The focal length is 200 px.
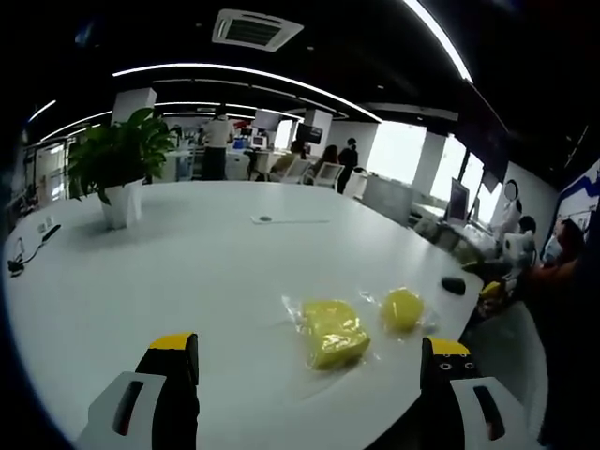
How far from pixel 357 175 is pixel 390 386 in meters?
4.57

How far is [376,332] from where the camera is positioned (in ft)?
0.96

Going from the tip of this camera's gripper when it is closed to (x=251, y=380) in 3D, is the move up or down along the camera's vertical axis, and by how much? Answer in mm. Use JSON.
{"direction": "down", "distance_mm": 107}

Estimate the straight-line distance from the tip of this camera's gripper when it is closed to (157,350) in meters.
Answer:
0.09

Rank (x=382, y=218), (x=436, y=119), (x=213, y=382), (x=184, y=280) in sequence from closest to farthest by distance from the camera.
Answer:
(x=213, y=382) < (x=184, y=280) < (x=382, y=218) < (x=436, y=119)

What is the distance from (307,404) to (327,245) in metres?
0.42

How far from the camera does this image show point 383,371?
0.735 ft

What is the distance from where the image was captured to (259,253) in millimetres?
435

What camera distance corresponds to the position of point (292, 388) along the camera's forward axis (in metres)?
0.19

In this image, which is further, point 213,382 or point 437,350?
point 213,382

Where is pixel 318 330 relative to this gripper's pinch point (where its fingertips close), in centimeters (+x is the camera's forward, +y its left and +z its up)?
(10.7, -1.3, -5.7)

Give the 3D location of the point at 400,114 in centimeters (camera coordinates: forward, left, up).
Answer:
(400.8, -239.7, 342.7)

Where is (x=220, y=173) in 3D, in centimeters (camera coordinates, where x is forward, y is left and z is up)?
(249.4, 127.0, 100.6)

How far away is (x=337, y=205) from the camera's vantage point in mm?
974

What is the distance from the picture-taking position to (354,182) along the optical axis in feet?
14.30

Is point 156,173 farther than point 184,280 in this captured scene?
Yes

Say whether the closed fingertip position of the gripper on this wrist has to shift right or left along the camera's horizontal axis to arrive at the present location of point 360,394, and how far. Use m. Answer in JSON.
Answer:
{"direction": "right", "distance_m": 0.066}

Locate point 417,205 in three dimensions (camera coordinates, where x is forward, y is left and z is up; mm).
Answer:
(2095, -1288, 464)

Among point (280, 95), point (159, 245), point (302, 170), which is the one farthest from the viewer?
point (280, 95)

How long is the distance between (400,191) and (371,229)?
1.09 m

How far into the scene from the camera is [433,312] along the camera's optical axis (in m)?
0.36

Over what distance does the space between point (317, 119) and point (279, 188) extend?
19.319 feet

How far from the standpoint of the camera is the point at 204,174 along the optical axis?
2.36m

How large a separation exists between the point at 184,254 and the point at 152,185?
72.1 cm

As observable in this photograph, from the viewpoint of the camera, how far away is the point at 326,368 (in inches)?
8.58

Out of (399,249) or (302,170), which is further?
(302,170)

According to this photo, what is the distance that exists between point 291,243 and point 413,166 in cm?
515.0
